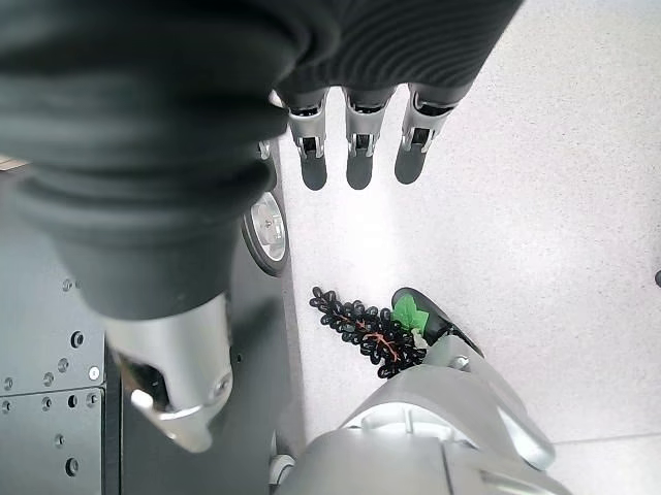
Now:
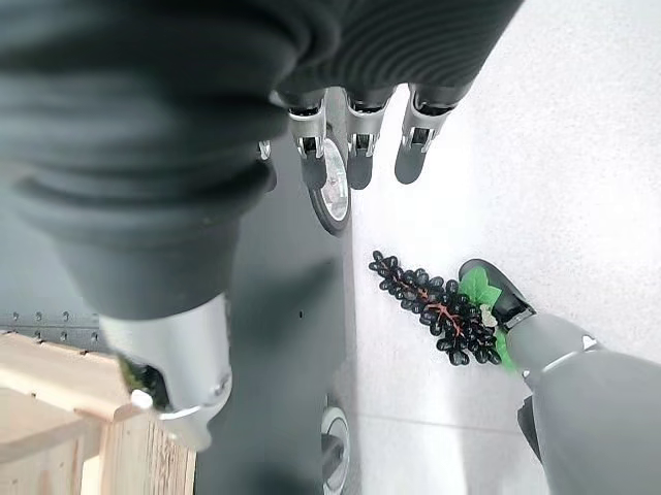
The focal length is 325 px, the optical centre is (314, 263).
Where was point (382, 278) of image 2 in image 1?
[323, 314]
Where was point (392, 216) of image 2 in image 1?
[327, 253]
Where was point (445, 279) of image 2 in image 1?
[379, 309]
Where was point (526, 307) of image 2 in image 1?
[451, 327]
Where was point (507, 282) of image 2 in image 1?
[434, 306]
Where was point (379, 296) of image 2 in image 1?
[321, 332]
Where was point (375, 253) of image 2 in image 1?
[315, 289]
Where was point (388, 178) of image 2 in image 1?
[320, 219]
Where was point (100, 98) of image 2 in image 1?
on the gripper
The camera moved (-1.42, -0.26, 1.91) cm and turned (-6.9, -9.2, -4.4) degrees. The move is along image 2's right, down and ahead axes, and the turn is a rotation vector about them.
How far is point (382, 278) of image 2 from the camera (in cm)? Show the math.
Same point in image 1: (323, 314)
Lens distortion: small
With the camera's turn undone = (323, 314) rotated by (6.9, 9.2, 4.4) degrees = (373, 277)
Shift in x = 373 − 382 = -9 px, too small to triangulate
Estimated depth ≈ 63.8 cm
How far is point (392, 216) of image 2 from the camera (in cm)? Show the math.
Same point in image 1: (327, 253)
Lens distortion: small
With the camera's turn undone = (327, 253) rotated by (6.9, 9.2, 4.4) degrees = (383, 216)
Shift in x = 383 − 392 = -9 px, too small to triangulate
Estimated depth ≈ 63.9 cm
